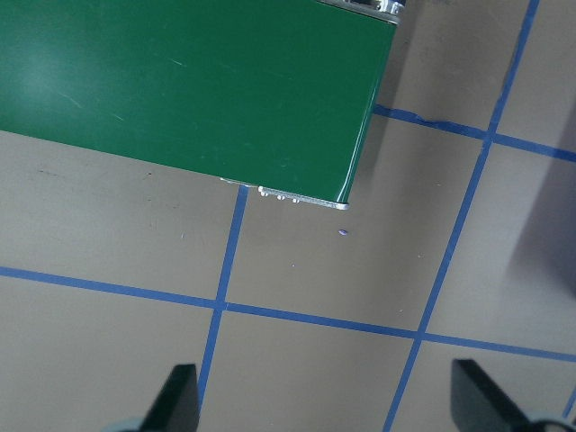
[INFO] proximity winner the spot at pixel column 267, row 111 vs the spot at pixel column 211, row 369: the spot at pixel column 267, row 111
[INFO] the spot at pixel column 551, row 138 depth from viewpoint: 17.3 inches
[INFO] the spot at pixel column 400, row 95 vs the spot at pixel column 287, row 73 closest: the spot at pixel column 287, row 73
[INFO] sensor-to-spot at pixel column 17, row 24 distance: 11.8 inches
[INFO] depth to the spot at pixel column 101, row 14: 12.0 inches
